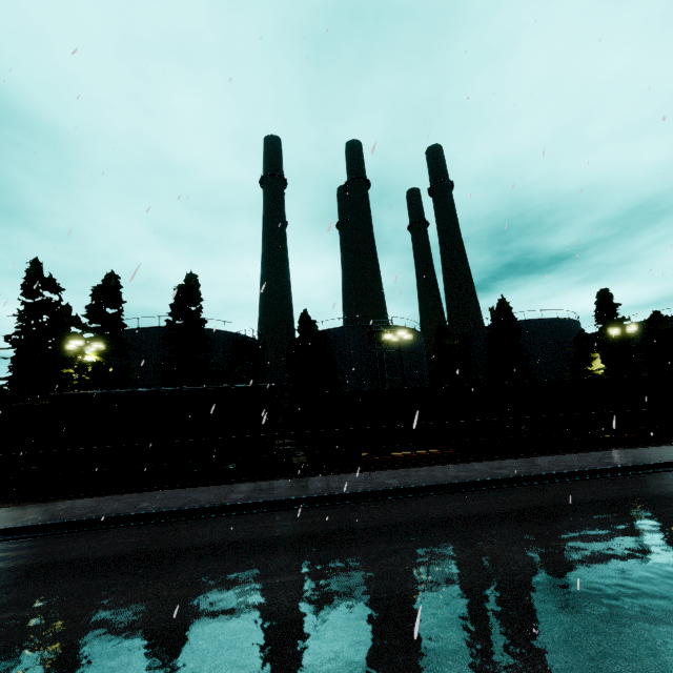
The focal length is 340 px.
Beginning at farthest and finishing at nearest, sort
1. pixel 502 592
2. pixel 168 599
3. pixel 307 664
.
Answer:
1. pixel 168 599
2. pixel 502 592
3. pixel 307 664

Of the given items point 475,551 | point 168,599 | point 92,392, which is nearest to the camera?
point 168,599

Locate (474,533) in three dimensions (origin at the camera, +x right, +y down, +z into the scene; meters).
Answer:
(2.96, 4.21, 7.19)

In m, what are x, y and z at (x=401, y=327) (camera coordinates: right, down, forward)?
(7.60, -1.05, 39.53)

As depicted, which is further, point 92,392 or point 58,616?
point 92,392

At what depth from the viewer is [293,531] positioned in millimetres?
8289

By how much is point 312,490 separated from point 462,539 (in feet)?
22.2

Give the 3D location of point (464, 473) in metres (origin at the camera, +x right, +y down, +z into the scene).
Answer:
(5.32, 5.72, 14.02)

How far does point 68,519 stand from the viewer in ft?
33.5

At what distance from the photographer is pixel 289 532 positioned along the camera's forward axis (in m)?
8.23

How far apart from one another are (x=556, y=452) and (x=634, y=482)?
336 inches

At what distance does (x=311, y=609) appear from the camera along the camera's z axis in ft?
14.9

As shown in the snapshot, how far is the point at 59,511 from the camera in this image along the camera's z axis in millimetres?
12047

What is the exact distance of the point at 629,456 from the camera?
15.7 metres

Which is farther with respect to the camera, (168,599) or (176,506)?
(176,506)

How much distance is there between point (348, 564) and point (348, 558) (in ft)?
0.85

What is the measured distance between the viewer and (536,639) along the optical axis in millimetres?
3600

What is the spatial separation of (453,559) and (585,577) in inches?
74.5

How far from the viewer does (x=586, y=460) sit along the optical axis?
51.3ft

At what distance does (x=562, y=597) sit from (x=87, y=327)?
31.2 m

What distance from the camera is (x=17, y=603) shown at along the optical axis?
537 centimetres

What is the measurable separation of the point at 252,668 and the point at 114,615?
2.67 metres

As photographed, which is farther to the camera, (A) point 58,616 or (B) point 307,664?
(A) point 58,616
